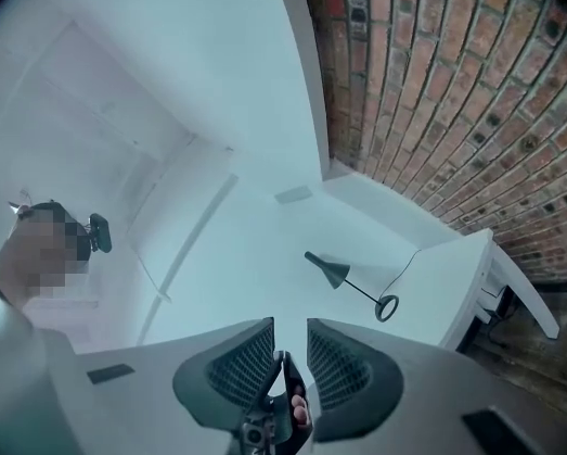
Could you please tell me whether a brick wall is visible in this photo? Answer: Yes, it is.
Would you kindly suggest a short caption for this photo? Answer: Gripper's view of a dark desk lamp
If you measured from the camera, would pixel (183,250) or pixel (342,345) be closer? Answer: pixel (342,345)
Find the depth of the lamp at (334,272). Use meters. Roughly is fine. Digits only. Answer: 0.69
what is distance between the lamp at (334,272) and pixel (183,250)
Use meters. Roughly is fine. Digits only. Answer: 1.12
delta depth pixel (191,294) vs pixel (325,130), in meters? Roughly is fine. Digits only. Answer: 0.49
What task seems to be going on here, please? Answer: A hand seems to be holding a dark tool-like object near the gripper's jaws, though the exact task isn't clear.
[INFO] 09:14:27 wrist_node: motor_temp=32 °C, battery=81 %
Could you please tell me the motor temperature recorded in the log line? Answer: The motor temperature recorded is 32 °C.
